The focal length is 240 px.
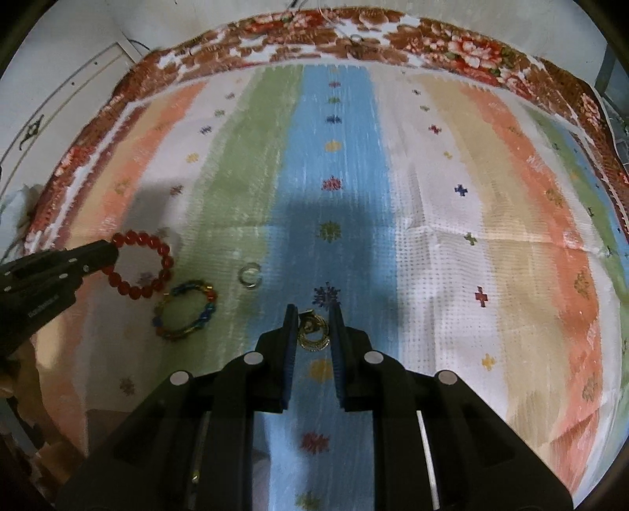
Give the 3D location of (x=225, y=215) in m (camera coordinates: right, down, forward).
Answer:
(-0.093, -0.041, 0.238)

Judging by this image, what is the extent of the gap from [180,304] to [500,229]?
334 mm

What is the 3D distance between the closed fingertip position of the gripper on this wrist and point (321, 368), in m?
0.062

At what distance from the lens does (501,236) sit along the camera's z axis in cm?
19.9

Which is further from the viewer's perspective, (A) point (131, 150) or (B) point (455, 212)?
(A) point (131, 150)

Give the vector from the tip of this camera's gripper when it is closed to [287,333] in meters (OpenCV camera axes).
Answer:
(-0.012, -0.004, -0.035)

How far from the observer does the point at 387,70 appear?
37.1cm

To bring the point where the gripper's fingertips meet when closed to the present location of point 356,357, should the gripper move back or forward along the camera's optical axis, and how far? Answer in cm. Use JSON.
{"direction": "back", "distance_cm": 4.9}

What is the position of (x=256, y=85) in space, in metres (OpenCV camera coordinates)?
(-0.111, -0.322, 0.367)

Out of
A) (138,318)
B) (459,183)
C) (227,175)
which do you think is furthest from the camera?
(227,175)

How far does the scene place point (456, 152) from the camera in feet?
0.828

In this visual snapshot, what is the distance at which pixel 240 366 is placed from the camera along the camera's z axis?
0.073 metres

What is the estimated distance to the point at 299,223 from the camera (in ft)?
0.739

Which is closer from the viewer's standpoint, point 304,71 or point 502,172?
point 502,172

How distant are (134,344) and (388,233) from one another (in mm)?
273

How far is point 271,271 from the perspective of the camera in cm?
20.6

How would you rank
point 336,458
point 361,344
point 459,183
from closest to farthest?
point 361,344 < point 336,458 < point 459,183

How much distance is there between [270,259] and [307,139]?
165 mm

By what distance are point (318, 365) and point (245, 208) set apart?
0.166m

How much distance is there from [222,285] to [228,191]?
0.361 feet

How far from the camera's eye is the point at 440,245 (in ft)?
0.659

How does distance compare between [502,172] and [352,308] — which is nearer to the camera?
[352,308]

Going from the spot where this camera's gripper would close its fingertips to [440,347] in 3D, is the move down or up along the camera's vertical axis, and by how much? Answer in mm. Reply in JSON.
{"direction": "down", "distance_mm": 37}

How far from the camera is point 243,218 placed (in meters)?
0.234

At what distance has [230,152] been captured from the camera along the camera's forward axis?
283 mm

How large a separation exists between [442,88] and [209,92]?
466mm

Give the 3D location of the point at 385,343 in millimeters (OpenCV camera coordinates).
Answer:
(54, 68, 170)
